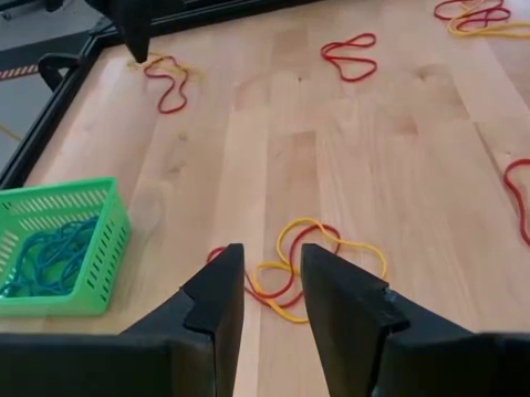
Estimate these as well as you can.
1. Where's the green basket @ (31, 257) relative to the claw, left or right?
left
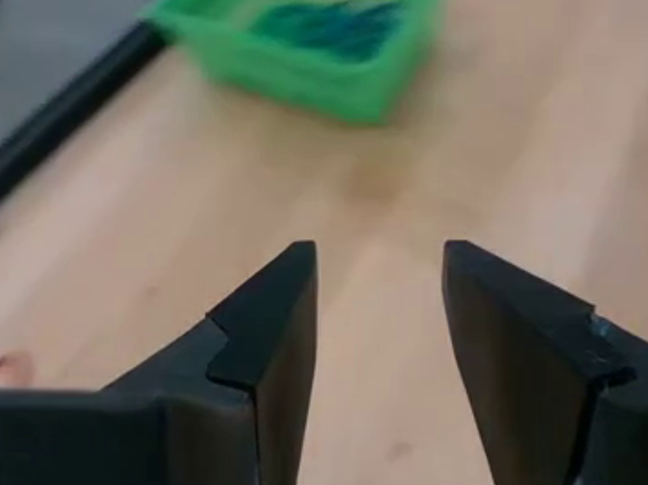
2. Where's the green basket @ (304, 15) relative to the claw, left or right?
left
